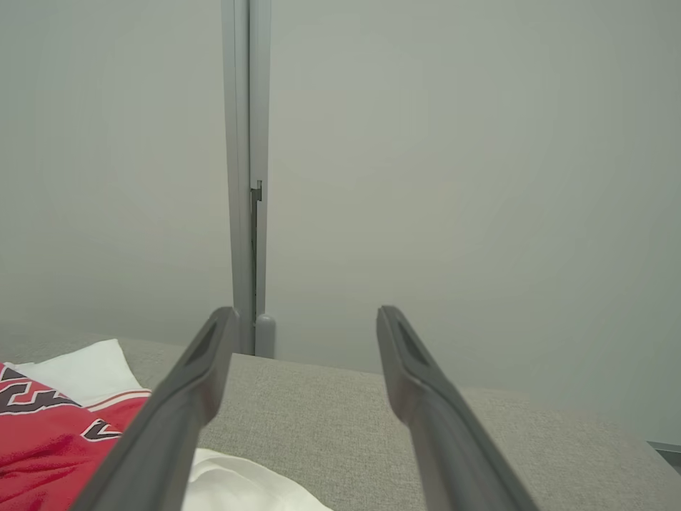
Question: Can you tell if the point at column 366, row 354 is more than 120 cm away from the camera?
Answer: No

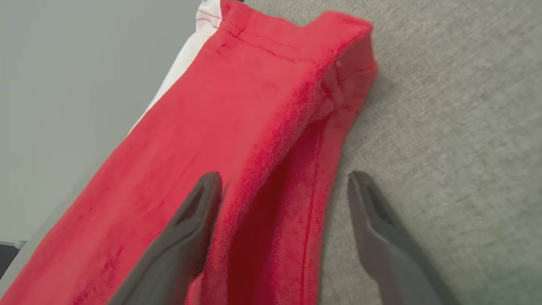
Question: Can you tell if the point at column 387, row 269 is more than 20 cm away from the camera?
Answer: No

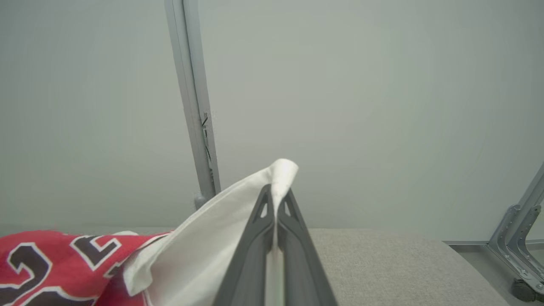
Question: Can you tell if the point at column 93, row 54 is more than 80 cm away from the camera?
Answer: No

